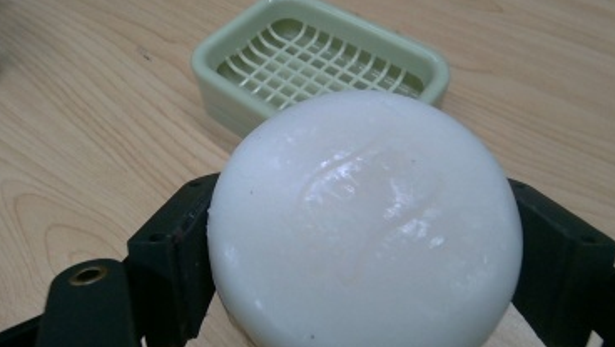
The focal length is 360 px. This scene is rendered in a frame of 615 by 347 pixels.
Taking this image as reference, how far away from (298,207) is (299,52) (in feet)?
0.53

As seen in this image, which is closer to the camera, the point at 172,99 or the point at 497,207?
the point at 497,207

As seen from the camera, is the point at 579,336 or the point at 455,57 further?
the point at 455,57

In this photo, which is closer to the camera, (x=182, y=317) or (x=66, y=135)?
(x=182, y=317)

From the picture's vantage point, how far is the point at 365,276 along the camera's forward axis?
0.07 metres

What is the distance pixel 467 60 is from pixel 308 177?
19.4cm

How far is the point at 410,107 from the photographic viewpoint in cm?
8.3

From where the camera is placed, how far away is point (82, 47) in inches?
10.09

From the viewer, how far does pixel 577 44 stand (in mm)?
228

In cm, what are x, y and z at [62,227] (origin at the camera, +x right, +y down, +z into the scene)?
(-12.0, 2.7, 18.1)

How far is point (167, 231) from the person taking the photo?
0.232 feet

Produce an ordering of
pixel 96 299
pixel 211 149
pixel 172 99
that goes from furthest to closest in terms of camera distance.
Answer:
pixel 172 99 > pixel 211 149 > pixel 96 299

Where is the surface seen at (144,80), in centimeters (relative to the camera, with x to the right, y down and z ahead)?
(-10.2, -5.8, 23.3)

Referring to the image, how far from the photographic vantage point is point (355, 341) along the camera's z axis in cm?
6.3

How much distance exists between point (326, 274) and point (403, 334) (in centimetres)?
1.7

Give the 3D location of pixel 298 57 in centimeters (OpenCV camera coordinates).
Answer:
(-0.5, -6.8, 21.6)

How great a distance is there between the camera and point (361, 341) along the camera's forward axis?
0.06 metres

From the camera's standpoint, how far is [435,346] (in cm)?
6.3

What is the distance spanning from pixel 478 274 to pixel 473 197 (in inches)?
0.61

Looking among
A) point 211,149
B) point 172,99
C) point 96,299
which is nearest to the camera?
point 96,299

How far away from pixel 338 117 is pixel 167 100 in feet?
0.56

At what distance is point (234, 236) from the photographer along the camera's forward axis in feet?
0.24

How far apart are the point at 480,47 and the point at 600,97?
7.4 centimetres
